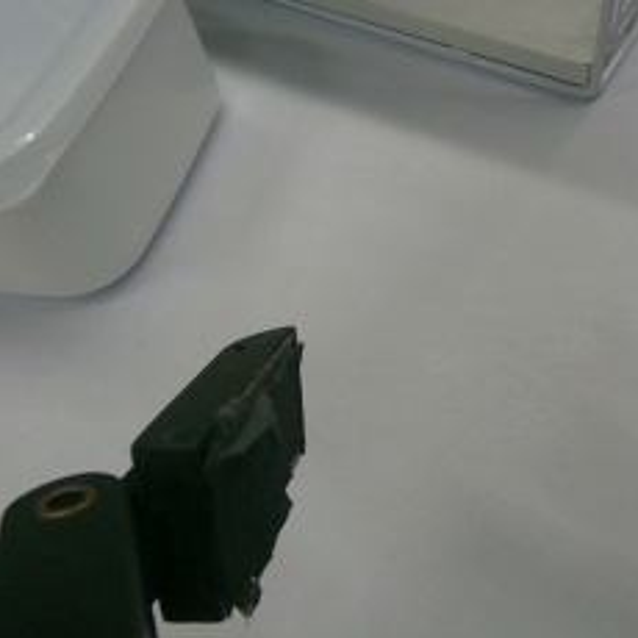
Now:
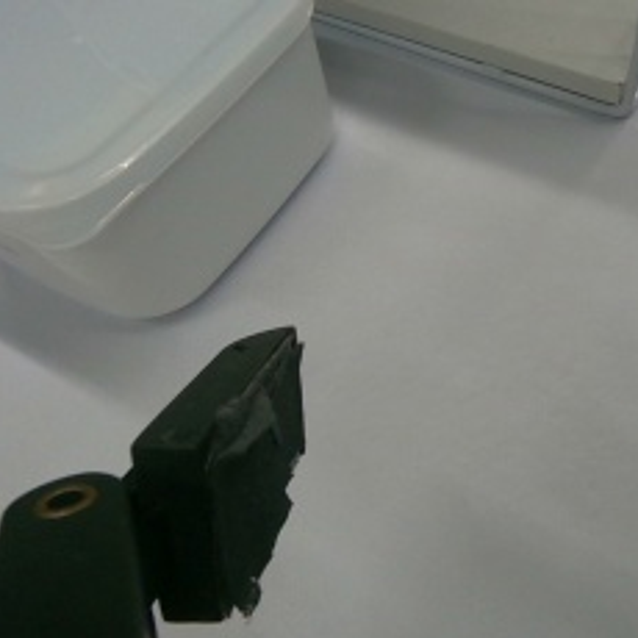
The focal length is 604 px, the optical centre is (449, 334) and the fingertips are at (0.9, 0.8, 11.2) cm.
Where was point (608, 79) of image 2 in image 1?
[575, 60]
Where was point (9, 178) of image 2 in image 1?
out of view
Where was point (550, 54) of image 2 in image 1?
[515, 35]
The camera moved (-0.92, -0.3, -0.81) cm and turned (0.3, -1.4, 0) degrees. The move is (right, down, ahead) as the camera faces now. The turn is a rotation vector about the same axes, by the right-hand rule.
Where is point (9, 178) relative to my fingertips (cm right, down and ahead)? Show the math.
In image 1: out of view, so can't triangulate
Depth: about 15.2 cm
Right of the camera = (x - centre x) * depth / focal length = (9 - 449) * 15.2 / 604 = -11.1 cm
Down from the camera = (y - centre y) * depth / focal length = (178 - 334) * 15.2 / 604 = -3.9 cm
From the fingertips = (right, down, depth) - fingertips = (-11.1, -3.9, 15.2) - (0.9, 0.8, 11.2) = (-12.0, -4.7, 4.0) cm
Would closing now pinch that exact spot? no
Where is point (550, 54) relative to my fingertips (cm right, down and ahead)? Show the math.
In image 1: (515, 35)
Lens distortion: small
With the camera's turn undone = (515, 35) rotated by (-0.3, 1.4, 0) degrees = (530, 38)
Parallax in x = 530 - 550 = -20 px
Pixels from centre = 530 - 449 = 81 px
Depth = (focal length * move right - pixels from centre * move ahead) / parallax = (604 * (-0.92) - 81 * (-0.81)) / (-20) = (-555.68 - (-65.61)) / (-20) = -490.07 / (-20) = 24.5 cm
Right of the camera = (x - centre x) * depth / focal length = (550 - 449) * 24.5 / 604 = 4.1 cm
Down from the camera = (y - centre y) * depth / focal length = (54 - 334) * 24.5 / 604 = -11.4 cm
From the fingertips = (right, down, depth) - fingertips = (4.1, -11.4, 24.5) - (0.9, 0.8, 11.2) = (3.2, -12.2, 13.3) cm
Would closing now pinch that exact spot? no
